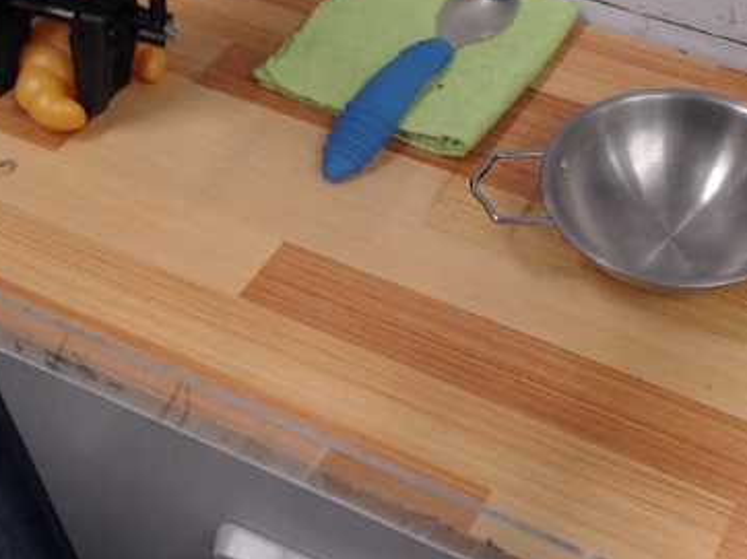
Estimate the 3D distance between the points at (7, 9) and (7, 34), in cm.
1.1
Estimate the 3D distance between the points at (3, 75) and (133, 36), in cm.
6.6
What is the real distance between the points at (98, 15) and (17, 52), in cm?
6.4
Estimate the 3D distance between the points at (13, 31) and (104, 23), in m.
0.060
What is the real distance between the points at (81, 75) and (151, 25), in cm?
3.8
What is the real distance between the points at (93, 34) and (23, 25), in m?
0.058
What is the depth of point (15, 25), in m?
0.511
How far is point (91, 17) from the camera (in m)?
0.475
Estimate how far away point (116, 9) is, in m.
0.480
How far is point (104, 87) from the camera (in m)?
0.497
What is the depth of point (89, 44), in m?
0.482
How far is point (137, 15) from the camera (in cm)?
48.5
